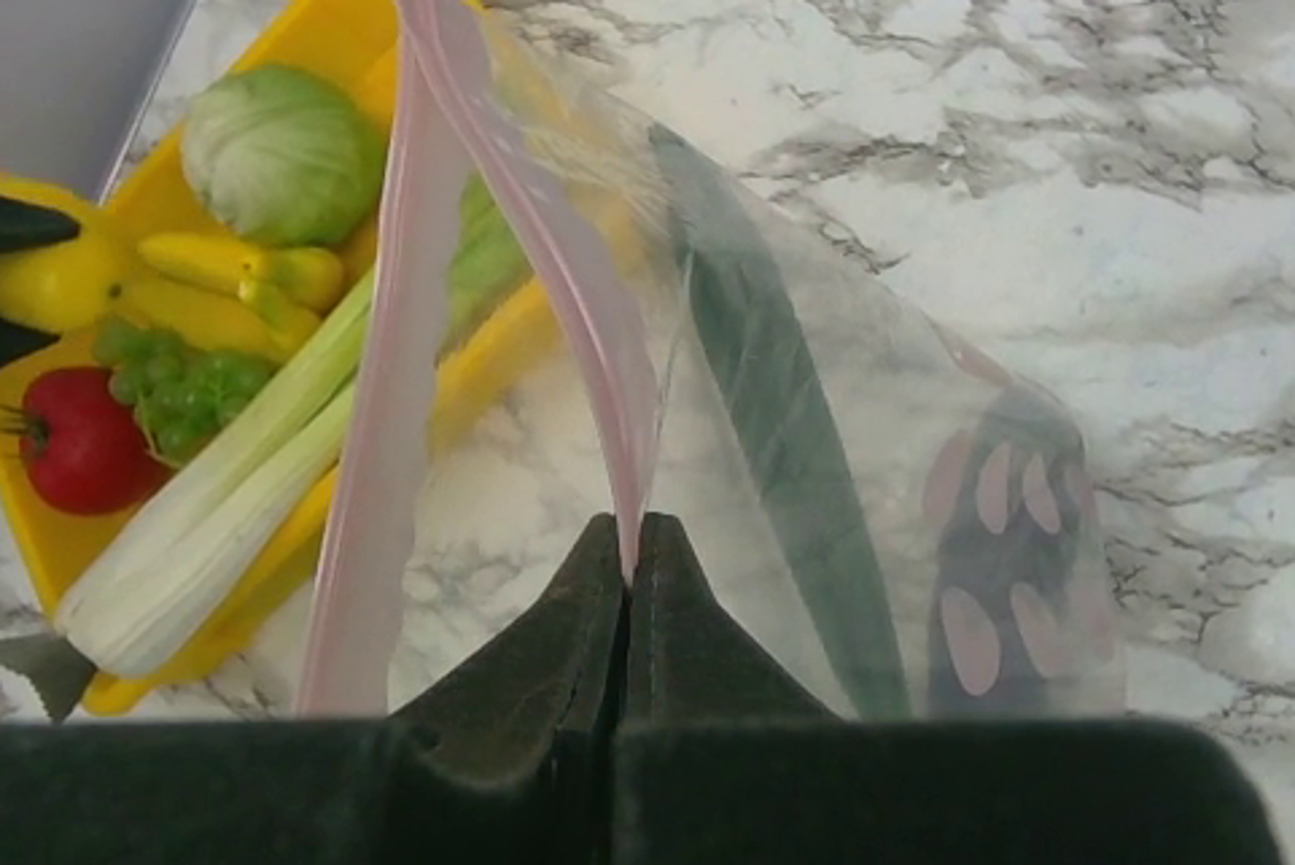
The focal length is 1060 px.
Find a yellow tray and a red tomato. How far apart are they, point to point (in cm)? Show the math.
Yellow tray: at (337, 30), depth ≈ 58.0 cm
Red tomato: at (87, 448), depth ≈ 54.7 cm
Gap across the image ≈ 25.8 cm
Depth gap = 58.0 − 54.7 = 3.3 cm
Distance = √(gap across the image² + depth gap²) = √(25.8² + 3.3²) = 26.0 cm
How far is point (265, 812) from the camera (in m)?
0.032
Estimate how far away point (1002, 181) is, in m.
0.460
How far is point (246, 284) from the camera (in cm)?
50.0
